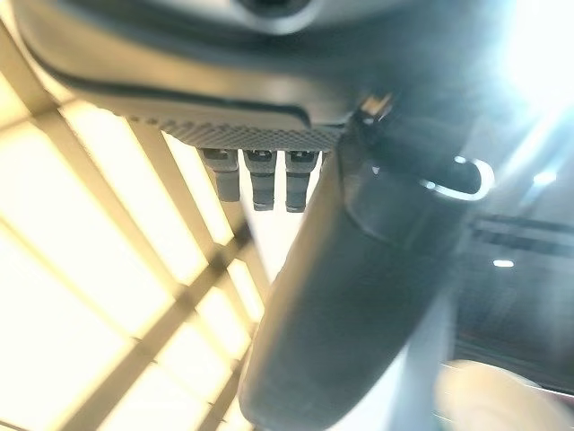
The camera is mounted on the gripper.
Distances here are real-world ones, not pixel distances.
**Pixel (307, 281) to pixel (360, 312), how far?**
1.4 cm

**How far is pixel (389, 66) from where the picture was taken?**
4.8 cm

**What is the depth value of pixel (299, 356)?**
7.4 cm

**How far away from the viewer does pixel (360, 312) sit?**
6.3 cm

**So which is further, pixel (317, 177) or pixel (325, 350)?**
pixel (317, 177)

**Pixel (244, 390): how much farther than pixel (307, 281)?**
2.9 cm

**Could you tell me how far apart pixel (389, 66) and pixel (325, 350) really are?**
6.5 cm

